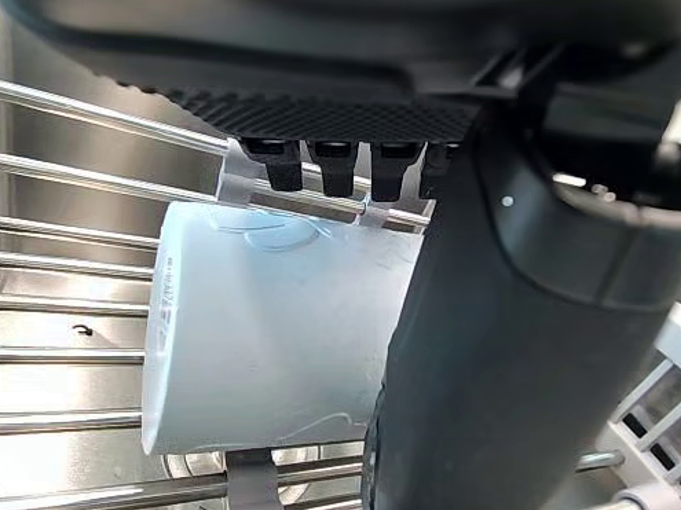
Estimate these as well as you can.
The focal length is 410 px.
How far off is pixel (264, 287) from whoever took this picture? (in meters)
0.10 meters
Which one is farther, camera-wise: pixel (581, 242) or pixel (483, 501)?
pixel (483, 501)
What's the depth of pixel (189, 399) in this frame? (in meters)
0.10 meters
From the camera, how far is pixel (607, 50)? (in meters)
0.04 meters
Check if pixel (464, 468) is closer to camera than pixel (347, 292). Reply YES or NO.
YES
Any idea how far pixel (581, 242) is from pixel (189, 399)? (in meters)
0.09 meters
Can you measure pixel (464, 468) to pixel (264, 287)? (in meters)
0.06 meters
